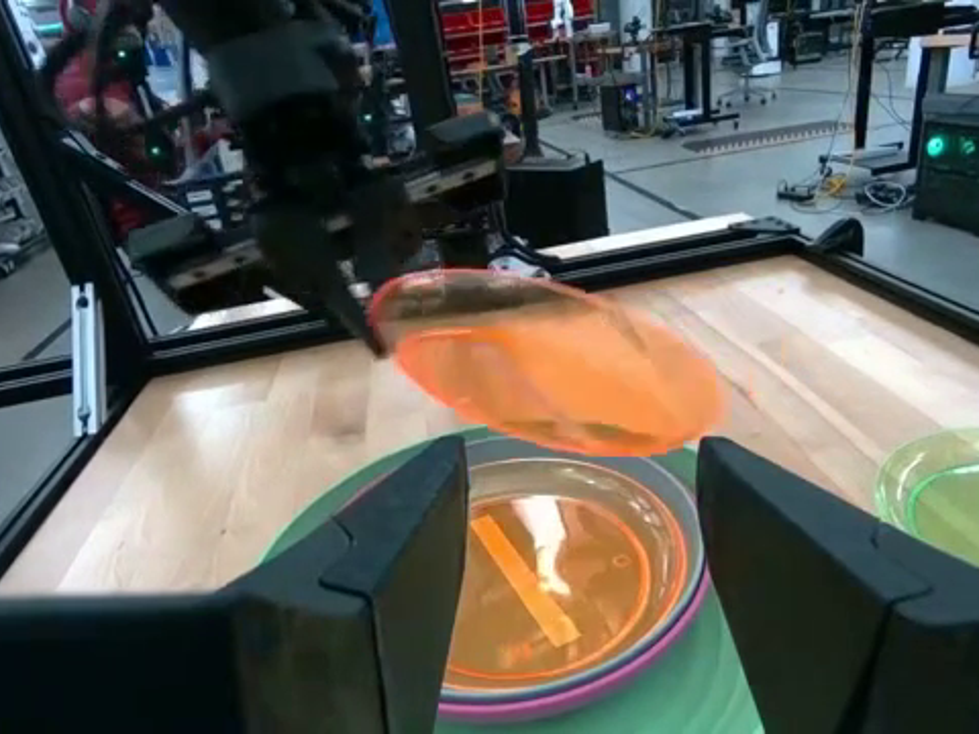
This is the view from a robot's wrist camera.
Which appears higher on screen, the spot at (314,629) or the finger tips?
the finger tips
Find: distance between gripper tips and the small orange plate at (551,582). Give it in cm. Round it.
22
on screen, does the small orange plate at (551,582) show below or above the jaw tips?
below
